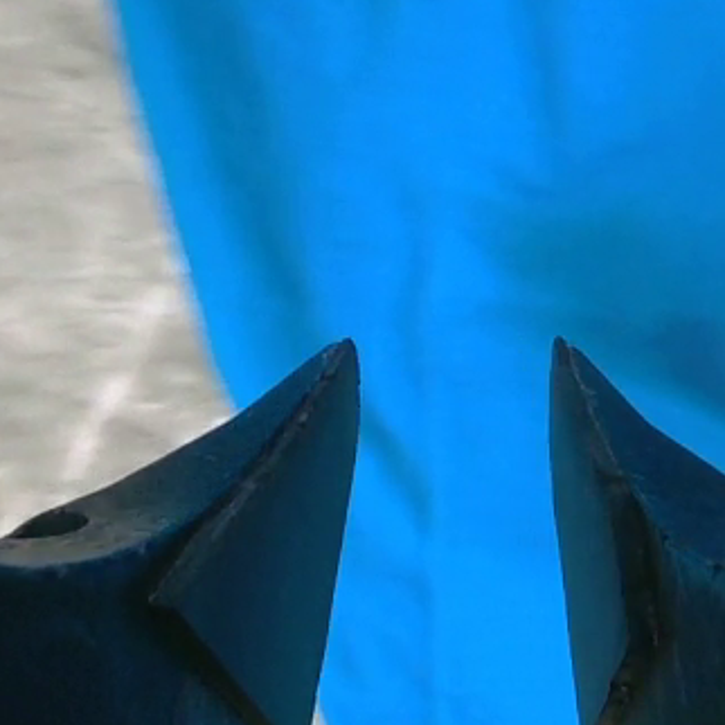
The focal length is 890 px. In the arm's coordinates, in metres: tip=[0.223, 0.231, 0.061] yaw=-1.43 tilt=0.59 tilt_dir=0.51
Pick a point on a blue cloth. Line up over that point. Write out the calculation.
Blue cloth: pixel (622, 39)
Going straight down, the gripper lands at: (510, 277)
Gap right in the picture ≈ 0.022 m
Gap up in the picture ≈ 0.050 m
Picture right, in the arm's axes = (cos(yaw), sin(yaw)) = (cos(-1.43), sin(-1.43)) = (0.140, -0.990)
Picture up, in the arm's axes = (-sin(yaw), cos(yaw)) = (0.990, 0.140)
Move = gap right × picture right + gap up × picture up = 0.022 × (0.140, -0.990) + 0.050 × (0.990, 0.140) = (0.053, -0.015) m
New position = tip + move = (0.223, 0.231) + (0.053, -0.015) = (0.276, 0.216) m
Length of the move = √(0.053² + (-0.015)²) = 0.055 m
Lined up before moving (within 0.02 m)? 0.055 ≥ 0.02, so no
